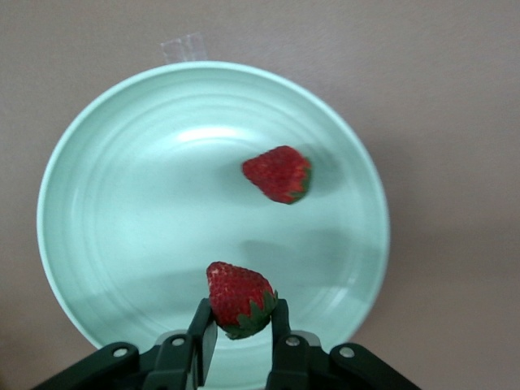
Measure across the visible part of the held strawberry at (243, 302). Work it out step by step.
Physical size ≈ 3.2 cm
Edge pixels: (240, 266), (247, 337)
Size in the image = √((247 - 240)² + (337 - 266)²) = 71 px
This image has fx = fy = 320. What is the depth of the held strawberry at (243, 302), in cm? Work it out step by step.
Depth = focal length × physical size / size in the image = 320 × 3.2 / 71 = 14.4 cm
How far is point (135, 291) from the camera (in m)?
0.20
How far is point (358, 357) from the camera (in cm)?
10.6
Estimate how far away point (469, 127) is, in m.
0.19
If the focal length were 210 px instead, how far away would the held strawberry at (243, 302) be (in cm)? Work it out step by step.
Depth = focal length × physical size / size in the image = 210 × 3.2 / 71 = 9.5 cm
